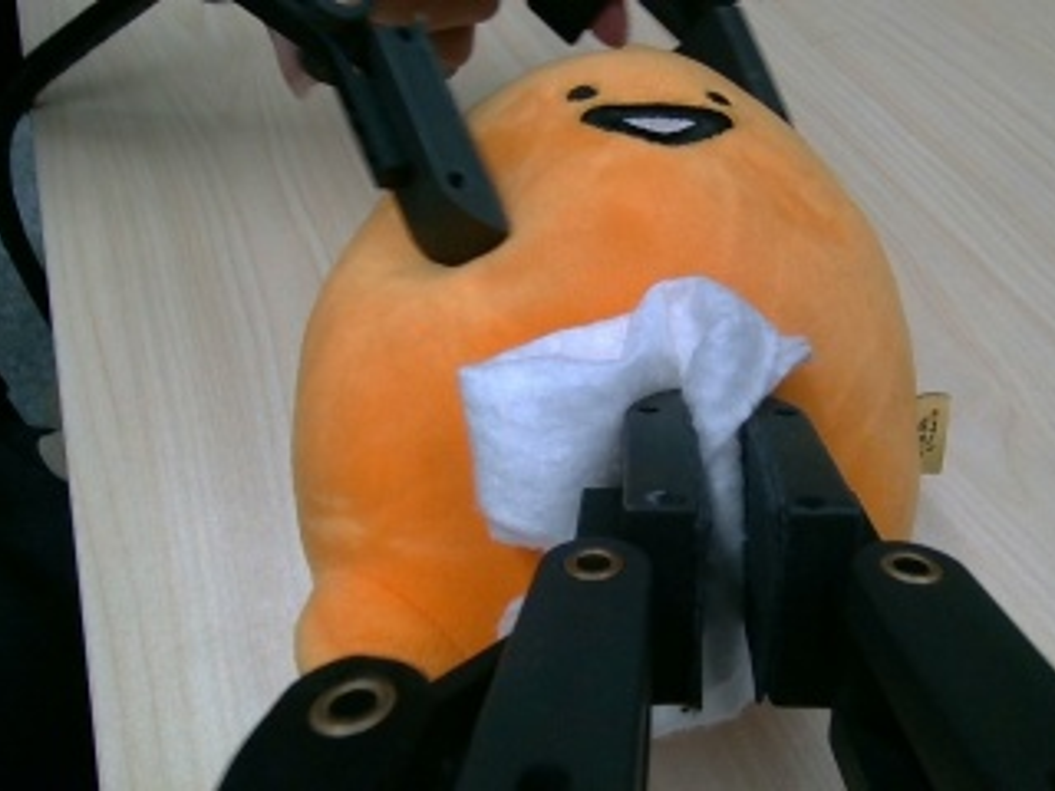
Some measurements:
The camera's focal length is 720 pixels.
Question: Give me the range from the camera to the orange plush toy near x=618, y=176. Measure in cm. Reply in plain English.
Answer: From where the picture was taken, the orange plush toy near x=618, y=176 is about 12.1 centimeters away.

